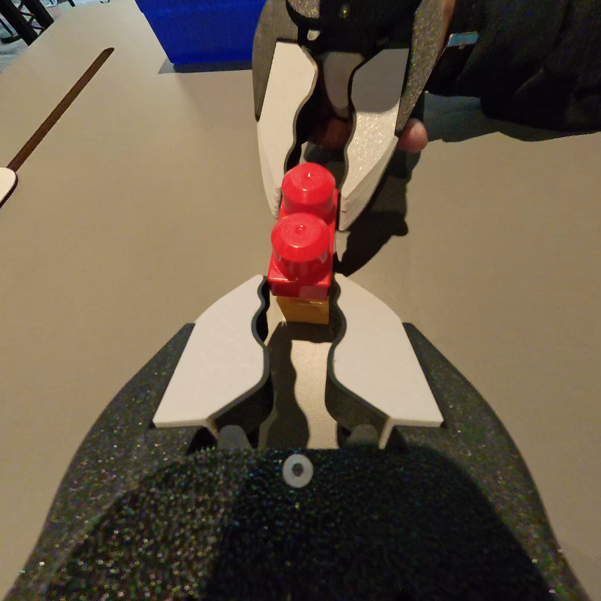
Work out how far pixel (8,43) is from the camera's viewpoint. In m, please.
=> 2.449 metres
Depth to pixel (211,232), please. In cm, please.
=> 22.3 centimetres
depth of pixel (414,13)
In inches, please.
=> 4.9 inches
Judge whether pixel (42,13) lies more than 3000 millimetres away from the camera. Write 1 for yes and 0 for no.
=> 0
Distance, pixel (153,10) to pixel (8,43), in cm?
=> 406.2 centimetres
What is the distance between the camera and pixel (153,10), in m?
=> 0.288 metres
